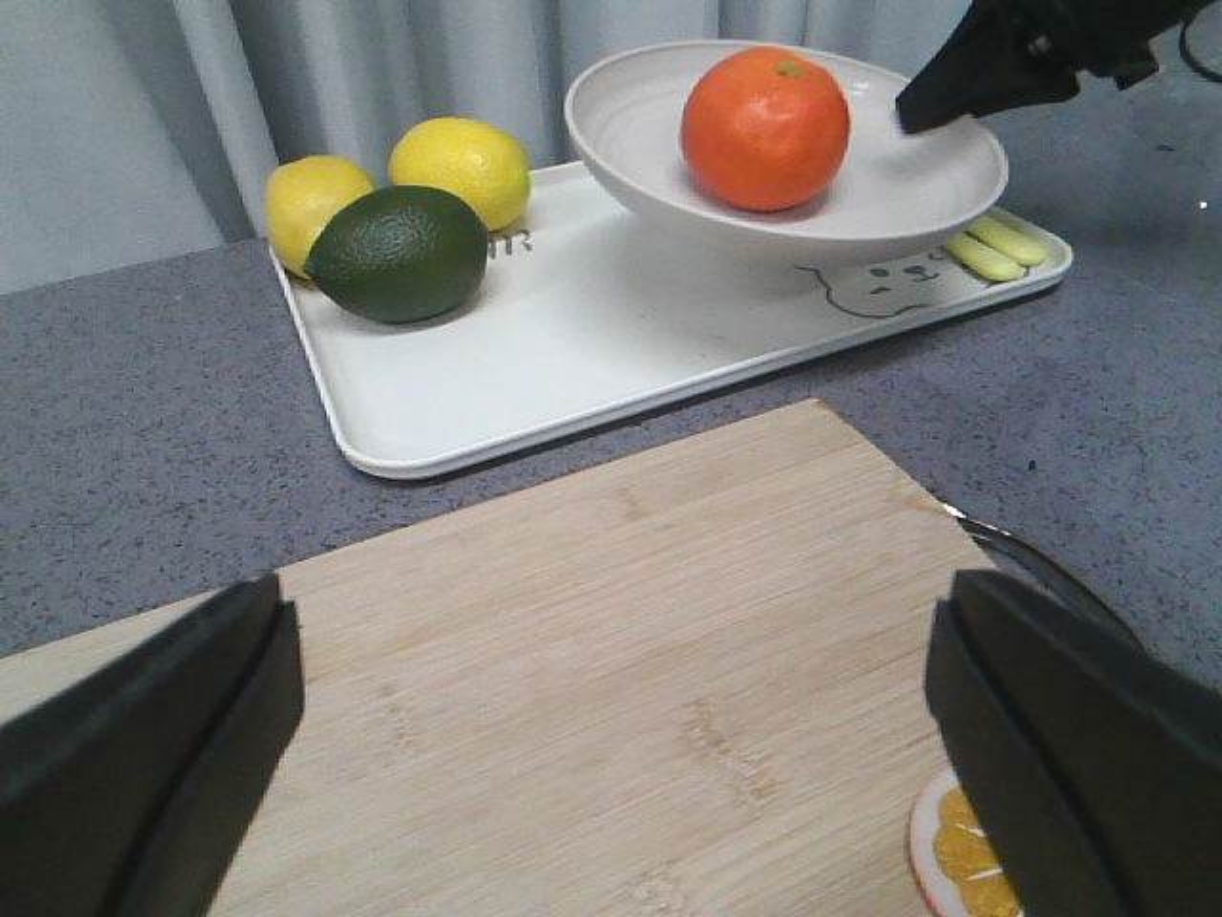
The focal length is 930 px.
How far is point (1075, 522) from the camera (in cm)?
33.9
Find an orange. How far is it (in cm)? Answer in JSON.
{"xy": [766, 115], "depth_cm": 38.5}
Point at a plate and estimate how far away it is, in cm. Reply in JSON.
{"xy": [905, 191], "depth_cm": 44.4}
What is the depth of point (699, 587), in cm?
30.0
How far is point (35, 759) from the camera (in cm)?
6.2
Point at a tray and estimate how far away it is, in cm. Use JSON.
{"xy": [604, 319], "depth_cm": 46.7}
